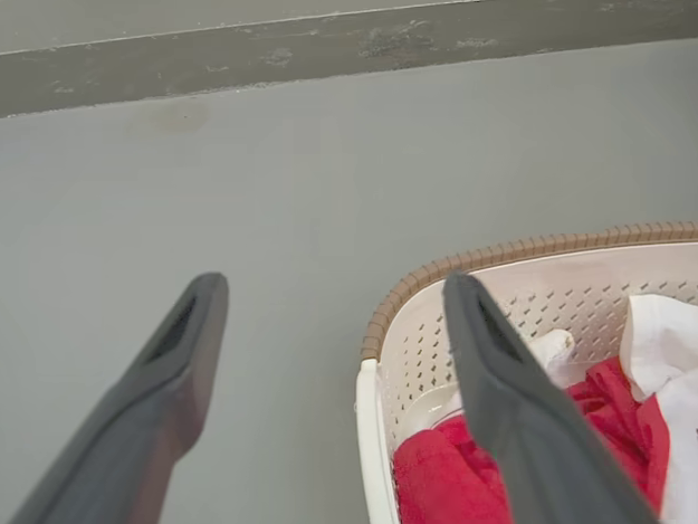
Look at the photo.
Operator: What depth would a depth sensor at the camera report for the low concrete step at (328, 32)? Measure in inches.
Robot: Measured from the camera, the low concrete step at (328, 32) is 22.4 inches away.
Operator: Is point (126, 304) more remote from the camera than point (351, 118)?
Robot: No
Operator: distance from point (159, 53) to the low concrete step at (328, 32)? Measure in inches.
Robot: Measured in 3D, the distance from point (159, 53) to the low concrete step at (328, 32) is 7.0 inches.
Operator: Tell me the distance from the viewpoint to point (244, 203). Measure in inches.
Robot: Point (244, 203) is at a depth of 20.1 inches.
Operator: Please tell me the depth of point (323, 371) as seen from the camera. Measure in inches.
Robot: Relative to the camera, point (323, 371) sits at a depth of 16.4 inches.
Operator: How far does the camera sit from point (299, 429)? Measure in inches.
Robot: Relative to the camera, point (299, 429) sits at a depth of 15.5 inches.
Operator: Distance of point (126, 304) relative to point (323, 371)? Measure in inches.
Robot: Between point (323, 371) and point (126, 304), the distance is 7.0 inches.
